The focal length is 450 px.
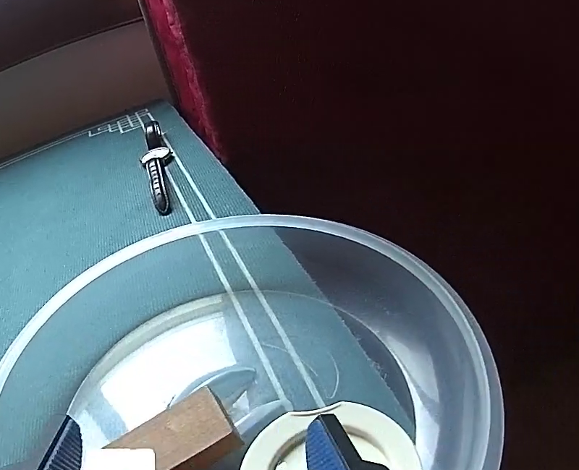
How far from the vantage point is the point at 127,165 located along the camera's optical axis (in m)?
0.423

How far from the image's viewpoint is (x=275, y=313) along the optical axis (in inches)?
9.27

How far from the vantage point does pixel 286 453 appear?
0.148 meters

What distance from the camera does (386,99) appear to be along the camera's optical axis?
1.479 feet

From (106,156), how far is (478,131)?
0.441 m

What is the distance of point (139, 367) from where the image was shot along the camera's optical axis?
21.3 centimetres

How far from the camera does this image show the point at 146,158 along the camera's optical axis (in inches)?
16.31

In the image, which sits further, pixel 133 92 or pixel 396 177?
pixel 133 92

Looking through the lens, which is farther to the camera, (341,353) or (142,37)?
(142,37)

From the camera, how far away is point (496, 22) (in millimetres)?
458

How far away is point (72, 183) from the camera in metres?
0.413

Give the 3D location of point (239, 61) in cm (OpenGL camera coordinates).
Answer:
(-4.0, 16.1, -38.8)

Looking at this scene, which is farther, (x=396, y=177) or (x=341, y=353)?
(x=396, y=177)

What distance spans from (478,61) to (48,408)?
0.540m

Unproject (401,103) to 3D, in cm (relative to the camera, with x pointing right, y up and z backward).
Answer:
(12.4, 14.3, -45.9)

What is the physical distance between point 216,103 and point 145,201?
0.394 ft

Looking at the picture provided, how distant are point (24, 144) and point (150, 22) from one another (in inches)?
10.17

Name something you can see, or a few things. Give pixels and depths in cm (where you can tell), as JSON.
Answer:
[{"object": "cream round lid", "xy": [375, 447], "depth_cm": 14.8}, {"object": "brown wooden block", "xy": [186, 436], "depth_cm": 15.2}, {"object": "clear bowl", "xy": [480, 375]}]
